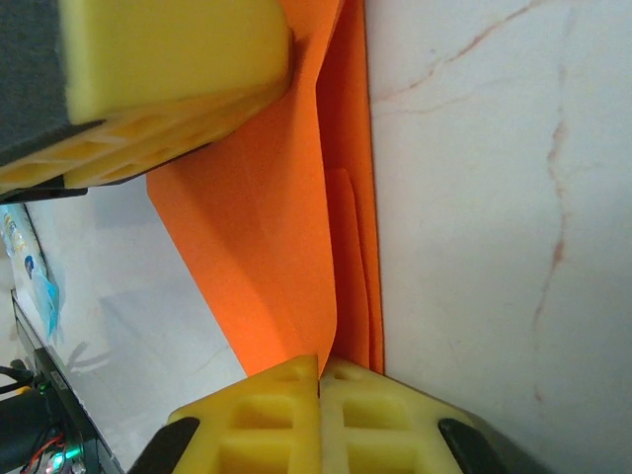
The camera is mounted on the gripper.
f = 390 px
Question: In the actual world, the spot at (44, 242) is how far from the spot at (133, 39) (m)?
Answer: 0.361

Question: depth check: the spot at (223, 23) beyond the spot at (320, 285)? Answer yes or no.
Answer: No.

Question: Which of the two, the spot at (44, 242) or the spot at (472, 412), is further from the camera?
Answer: spot at (44, 242)

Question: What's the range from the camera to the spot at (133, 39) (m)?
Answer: 0.056

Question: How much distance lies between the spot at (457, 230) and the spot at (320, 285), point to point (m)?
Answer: 0.032

